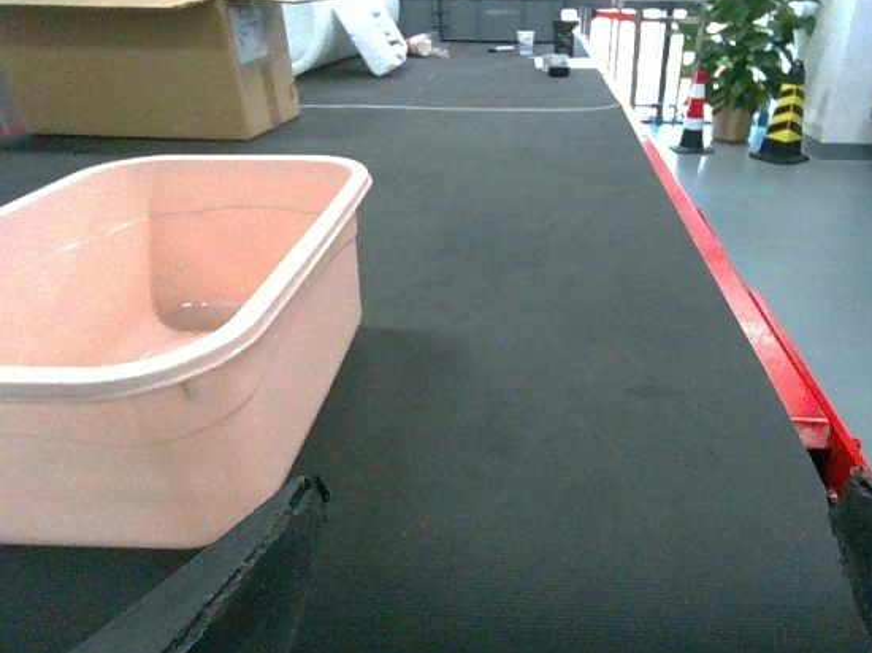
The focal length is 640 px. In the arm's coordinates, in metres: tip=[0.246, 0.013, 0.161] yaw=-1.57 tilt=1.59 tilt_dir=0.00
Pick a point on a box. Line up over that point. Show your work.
Box: at (175, 370)
Spot straight below the gripper: below the image
Offset right in the image ≈ -0.155 m
Offset up in the image ≈ 0.148 m
Image right, in the arm's axes = (cos(yaw), sin(yaw)) = (cos(-1.57), sin(-1.57)) = (0.001, -1.000)
Image up, in the arm's axes = (-sin(yaw), cos(yaw)) = (1.000, 0.001)
Move = offset right × image right + offset up × image up = -0.155 × (0.001, -1.000) + 0.148 × (1.000, 0.001) = (0.148, 0.155) m
New position = tip + move = (0.246, 0.013) + (0.148, 0.155) = (0.394, 0.168) m
Distance to move = √(0.148² + 0.155²) = 0.214 m
Lined up before moving (within 0.02 m)? 0.214 ≥ 0.02, so no
